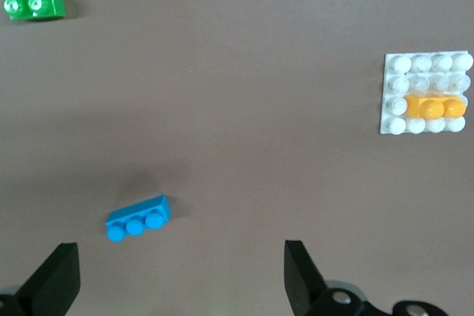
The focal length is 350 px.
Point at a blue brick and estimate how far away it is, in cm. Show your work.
Pixel: (133, 219)
Edge pixels: (107, 229), (169, 208)
Size in pixels = √((169 - 107)² + (229 - 208)²) = 65 px
Actual size ≈ 9.8 cm
Depth = focal length × actual size / size in pixels = 350 × 9.8 / 65 = 52.8 cm
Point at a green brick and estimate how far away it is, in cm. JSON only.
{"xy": [39, 5], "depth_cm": 45.0}
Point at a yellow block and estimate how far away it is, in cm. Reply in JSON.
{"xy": [422, 106], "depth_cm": 50.4}
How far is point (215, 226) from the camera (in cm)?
58.8
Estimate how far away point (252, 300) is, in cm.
62.4
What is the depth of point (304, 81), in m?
0.537
